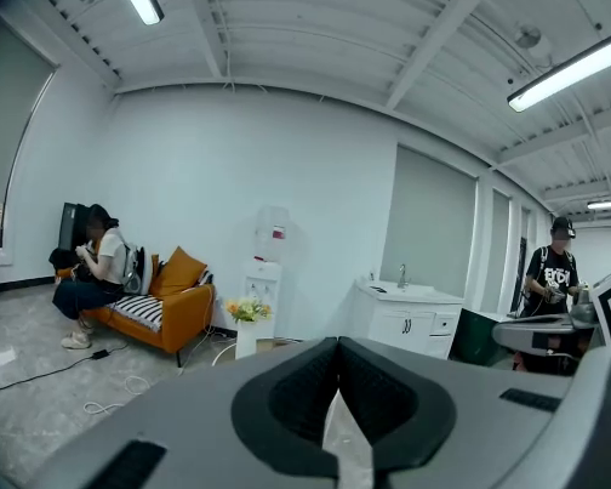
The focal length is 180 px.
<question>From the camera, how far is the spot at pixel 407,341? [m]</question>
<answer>About 1.31 m.</answer>
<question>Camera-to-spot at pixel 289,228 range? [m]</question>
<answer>About 1.77 m.</answer>
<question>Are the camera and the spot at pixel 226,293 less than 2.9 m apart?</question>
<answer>Yes.</answer>
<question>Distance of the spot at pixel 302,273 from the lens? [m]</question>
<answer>About 1.77 m.</answer>
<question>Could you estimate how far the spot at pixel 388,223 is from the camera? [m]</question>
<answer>About 1.88 m.</answer>
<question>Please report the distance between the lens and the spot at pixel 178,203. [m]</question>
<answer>About 1.74 m.</answer>
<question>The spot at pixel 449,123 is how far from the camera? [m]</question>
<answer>About 1.60 m.</answer>
